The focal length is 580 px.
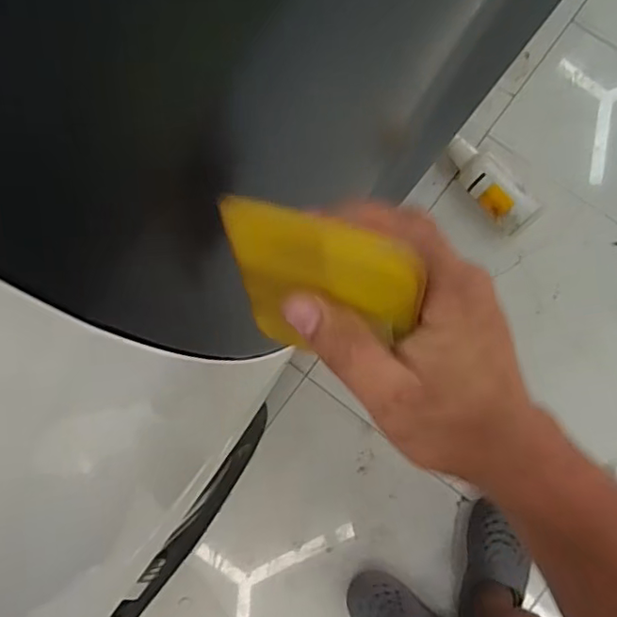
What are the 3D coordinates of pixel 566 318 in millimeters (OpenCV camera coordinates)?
(497, 21, 1099)

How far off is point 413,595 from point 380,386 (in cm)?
100.5

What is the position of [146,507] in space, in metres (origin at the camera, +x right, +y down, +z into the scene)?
(-0.199, 0.247, 0.723)

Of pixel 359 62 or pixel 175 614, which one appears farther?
pixel 175 614

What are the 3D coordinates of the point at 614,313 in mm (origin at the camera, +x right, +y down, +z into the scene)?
(575, 10, 1072)

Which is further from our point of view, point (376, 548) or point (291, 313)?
point (376, 548)

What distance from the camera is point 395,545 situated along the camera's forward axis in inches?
44.19

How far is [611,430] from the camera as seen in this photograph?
1079mm

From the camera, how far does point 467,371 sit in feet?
0.675

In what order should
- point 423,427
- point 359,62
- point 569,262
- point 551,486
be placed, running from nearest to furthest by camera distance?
point 423,427
point 551,486
point 359,62
point 569,262

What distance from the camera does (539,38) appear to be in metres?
1.136

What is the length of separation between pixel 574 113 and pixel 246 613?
1165mm

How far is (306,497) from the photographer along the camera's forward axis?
1131 mm

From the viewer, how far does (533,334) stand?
44.79 inches

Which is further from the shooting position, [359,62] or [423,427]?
[359,62]

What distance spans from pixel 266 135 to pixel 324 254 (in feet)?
1.375

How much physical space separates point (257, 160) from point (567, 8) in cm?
91.5

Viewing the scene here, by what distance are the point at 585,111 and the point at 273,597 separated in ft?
3.654

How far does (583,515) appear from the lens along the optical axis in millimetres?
240

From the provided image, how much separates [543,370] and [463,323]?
3.380 ft

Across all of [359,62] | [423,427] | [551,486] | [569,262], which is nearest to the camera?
[423,427]

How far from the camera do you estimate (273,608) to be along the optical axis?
1115 mm

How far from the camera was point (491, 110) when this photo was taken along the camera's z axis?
112.8 centimetres
